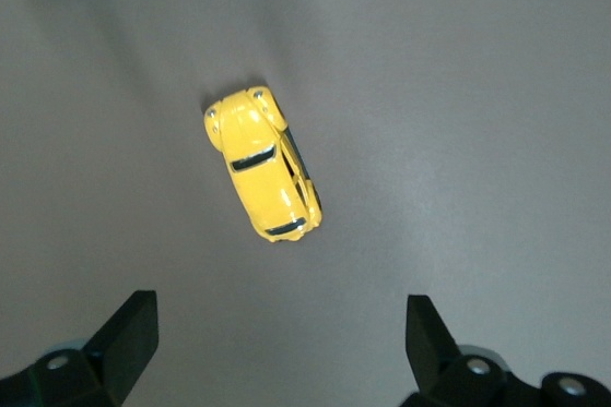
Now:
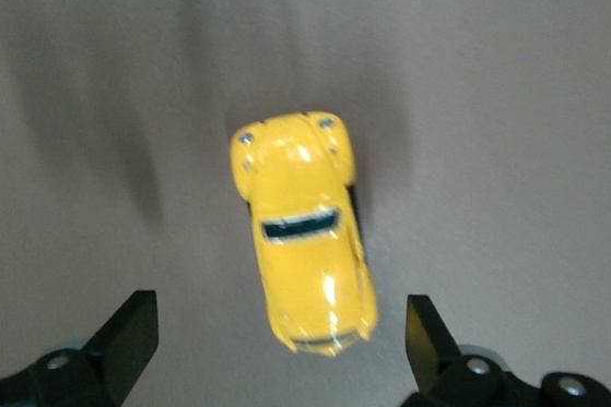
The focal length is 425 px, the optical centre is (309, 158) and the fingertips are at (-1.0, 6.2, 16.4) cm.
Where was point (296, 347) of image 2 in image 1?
[271, 237]
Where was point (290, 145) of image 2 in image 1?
[238, 112]
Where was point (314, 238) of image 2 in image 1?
[263, 165]
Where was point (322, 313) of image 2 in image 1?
[282, 212]
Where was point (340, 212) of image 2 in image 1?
[276, 147]
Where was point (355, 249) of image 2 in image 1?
[292, 168]
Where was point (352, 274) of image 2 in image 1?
[291, 183]
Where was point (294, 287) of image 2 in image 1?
[256, 196]
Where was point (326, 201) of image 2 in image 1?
[266, 142]
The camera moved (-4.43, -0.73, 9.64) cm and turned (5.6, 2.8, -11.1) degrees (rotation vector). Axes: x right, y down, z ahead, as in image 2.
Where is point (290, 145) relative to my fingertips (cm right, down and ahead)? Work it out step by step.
Match in image 1: (238, 112)
Lens distortion: small
With the camera's turn undone = (238, 112) rotated by (-5.6, -2.8, 11.1) degrees = (223, 138)
Parallax in x = 223 − 290 = -67 px
Pixels from centre = 223 − 309 = -86 px
Depth = (focal length × move right − pixels from centre × move ahead) ÷ parallax = (425 × (-4.43) − (-86) × 9.64) ÷ (-67) = (-1882.75 − (-829.04)) ÷ (-67) = -1053.71 ÷ (-67) = 15.7 cm
Right of the camera = (x − centre x) × depth ÷ focal length = (290 − 309) × 15.7 ÷ 425 = -0.7 cm
Down from the camera = (y − centre y) × depth ÷ focal length = (145 − 158) × 15.7 ÷ 425 = -0.5 cm
Offset = (right, down, depth) − fingertips = (-0.7, -0.5, 15.7) − (-1.0, 6.2, 16.4) = (0.3, -6.7, -0.7) cm
Would closing now pinch that exact spot? no
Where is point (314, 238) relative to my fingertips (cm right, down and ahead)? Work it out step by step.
Match in image 1: (263, 165)
Lens distortion: small
With the camera's turn undone = (263, 165) rotated by (-5.6, -2.8, 11.1) degrees = (237, 196)
Parallax in x = 237 − 314 = -77 px
Pixels from centre = 237 − 309 = -72 px
Depth = (focal length × move right − pixels from centre × move ahead) ÷ parallax = (425 × (-4.43) − (-72) × 9.64) ÷ (-77) = (-1882.75 − (-694.08)) ÷ (-77) = -1188.67 ÷ (-77) = 15.4 cm
Right of the camera = (x − centre x) × depth ÷ focal length = (314 − 309) × 15.4 ÷ 425 = 0.2 cm
Down from the camera = (y − centre y) × depth ÷ focal length = (238 − 158) × 15.4 ÷ 425 = 2.9 cm
Offset = (right, down, depth) − fingertips = (0.2, 2.9, 15.4) − (-1.0, 6.2, 16.4) = (1.2, -3.3, -1.0) cm
Would closing now pinch that exact spot? no
